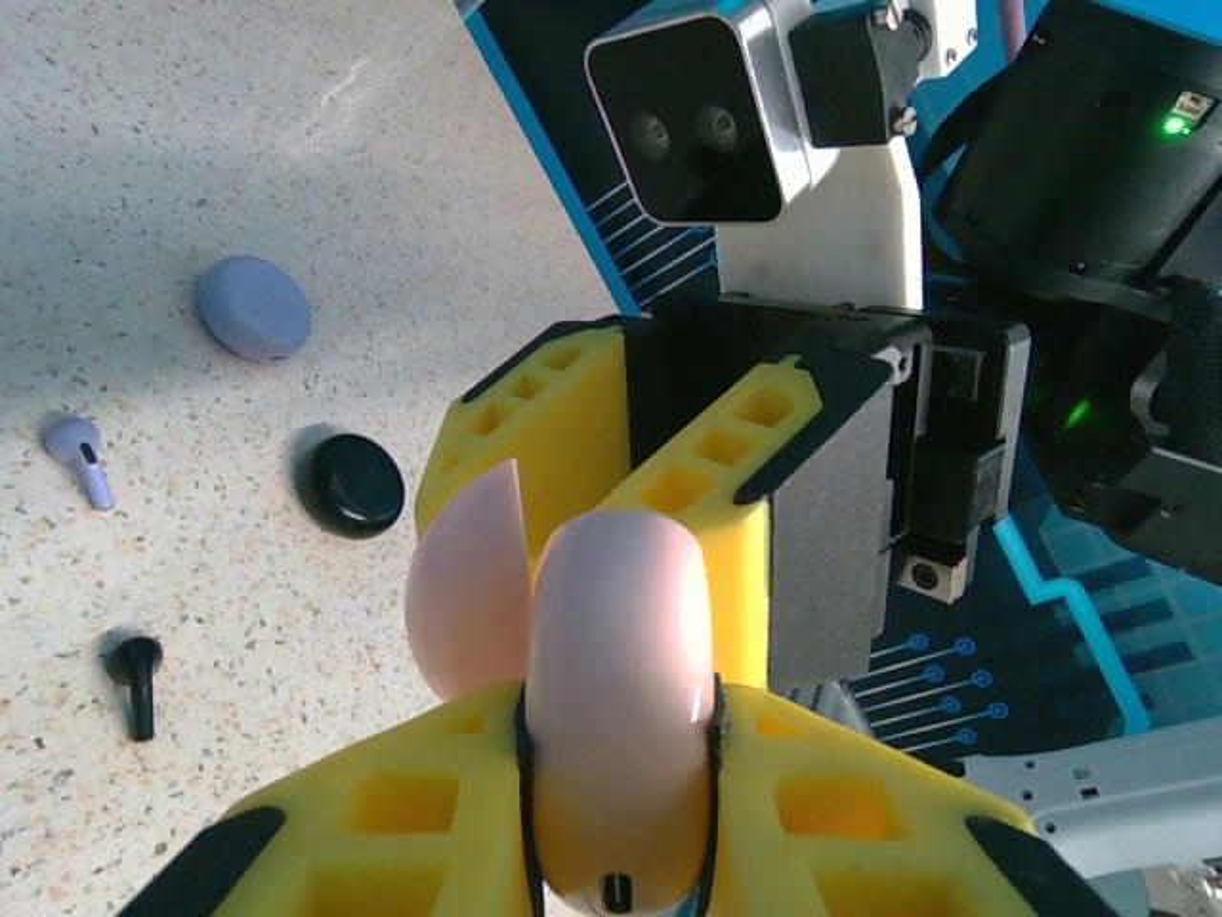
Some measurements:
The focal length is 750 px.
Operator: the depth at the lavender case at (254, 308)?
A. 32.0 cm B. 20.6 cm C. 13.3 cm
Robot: A
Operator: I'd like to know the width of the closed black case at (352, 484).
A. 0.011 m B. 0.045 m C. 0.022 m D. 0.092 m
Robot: B
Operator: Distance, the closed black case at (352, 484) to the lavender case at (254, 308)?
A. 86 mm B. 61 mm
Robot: A
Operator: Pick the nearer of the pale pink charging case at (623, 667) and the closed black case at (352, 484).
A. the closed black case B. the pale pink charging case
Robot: B
